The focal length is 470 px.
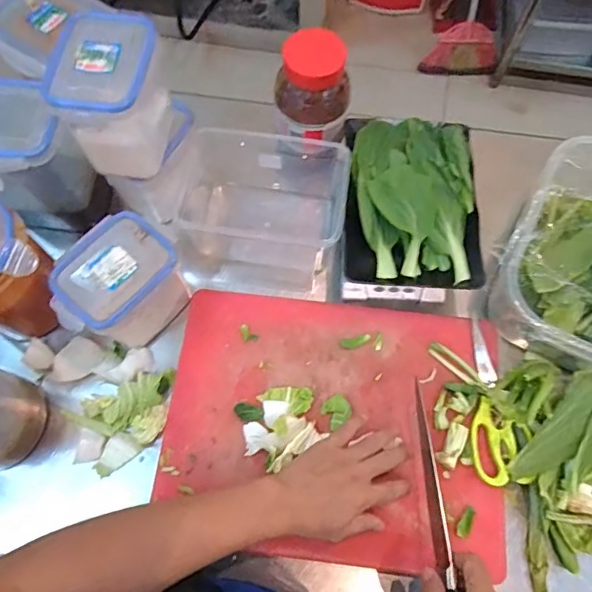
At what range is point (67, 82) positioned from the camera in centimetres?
47.0

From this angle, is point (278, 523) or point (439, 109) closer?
point (278, 523)

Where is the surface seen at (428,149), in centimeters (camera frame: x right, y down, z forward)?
(17.5, -19.5, 62.7)

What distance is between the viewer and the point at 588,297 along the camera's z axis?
0.55m

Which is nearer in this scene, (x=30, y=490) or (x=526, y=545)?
(x=526, y=545)

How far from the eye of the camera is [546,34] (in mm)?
1614

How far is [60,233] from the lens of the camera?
661 mm

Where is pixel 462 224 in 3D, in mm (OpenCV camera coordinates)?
(204, -88, 579)

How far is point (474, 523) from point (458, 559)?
0.277 ft

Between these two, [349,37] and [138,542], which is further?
[349,37]

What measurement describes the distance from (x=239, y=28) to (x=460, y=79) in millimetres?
872

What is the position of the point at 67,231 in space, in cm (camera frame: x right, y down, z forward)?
(-32.2, -9.1, 66.8)

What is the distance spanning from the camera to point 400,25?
195.6 centimetres

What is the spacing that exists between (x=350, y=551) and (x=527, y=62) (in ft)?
5.83

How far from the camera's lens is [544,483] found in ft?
1.73

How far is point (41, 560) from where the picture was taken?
34.0 cm

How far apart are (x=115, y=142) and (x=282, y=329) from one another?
290 mm

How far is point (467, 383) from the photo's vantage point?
578 mm

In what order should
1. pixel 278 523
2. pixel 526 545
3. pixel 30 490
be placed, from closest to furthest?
pixel 278 523 < pixel 526 545 < pixel 30 490

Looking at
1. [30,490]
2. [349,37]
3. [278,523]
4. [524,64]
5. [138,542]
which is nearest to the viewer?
[138,542]

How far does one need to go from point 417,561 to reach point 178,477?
0.28 m

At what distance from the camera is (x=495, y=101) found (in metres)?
1.82

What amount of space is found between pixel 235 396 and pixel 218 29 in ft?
5.50
